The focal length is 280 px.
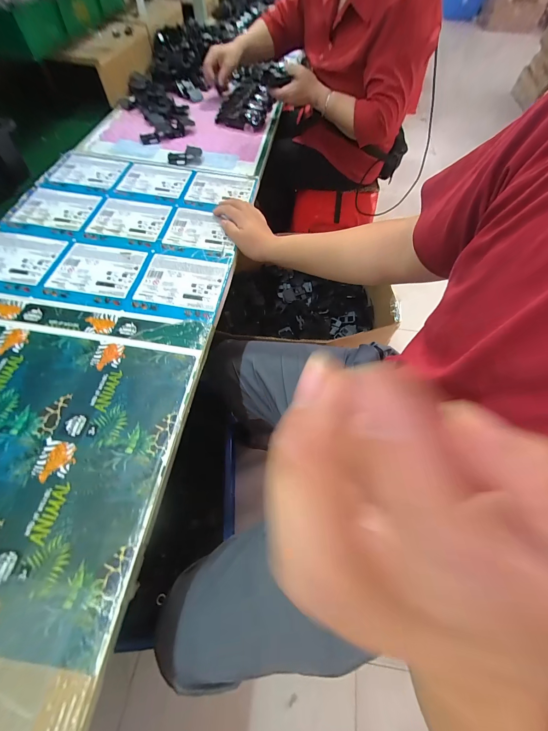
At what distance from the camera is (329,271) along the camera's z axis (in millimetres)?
505

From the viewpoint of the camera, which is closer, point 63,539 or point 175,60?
point 63,539

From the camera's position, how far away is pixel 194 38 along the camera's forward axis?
1094 mm

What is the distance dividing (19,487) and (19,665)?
160 millimetres

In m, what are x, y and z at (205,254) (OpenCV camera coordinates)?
(-0.126, -0.203, 0.517)

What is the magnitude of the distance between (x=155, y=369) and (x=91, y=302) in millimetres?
179

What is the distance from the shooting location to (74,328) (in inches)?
16.97

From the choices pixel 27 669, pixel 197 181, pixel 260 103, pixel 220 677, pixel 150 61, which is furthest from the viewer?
pixel 150 61

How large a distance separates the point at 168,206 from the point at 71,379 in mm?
410

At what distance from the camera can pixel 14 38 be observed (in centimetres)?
85.1

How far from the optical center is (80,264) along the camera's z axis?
0.50 m

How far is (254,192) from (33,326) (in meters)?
0.51

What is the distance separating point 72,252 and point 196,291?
0.844ft

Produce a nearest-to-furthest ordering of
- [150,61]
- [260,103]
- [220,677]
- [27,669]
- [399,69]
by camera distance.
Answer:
[27,669], [220,677], [399,69], [260,103], [150,61]

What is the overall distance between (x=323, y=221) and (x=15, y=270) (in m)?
0.99

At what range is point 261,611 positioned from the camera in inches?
14.87

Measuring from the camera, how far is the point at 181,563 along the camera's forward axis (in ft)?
2.28

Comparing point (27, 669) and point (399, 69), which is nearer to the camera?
point (27, 669)

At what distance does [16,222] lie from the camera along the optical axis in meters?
0.57

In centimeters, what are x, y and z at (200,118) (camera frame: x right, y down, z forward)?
(-22.2, -74.1, 84.7)

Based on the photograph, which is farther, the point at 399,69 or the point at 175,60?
the point at 175,60

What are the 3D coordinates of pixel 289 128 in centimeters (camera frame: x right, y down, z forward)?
(5.7, -85.1, 101.4)

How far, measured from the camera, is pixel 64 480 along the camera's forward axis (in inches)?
12.91
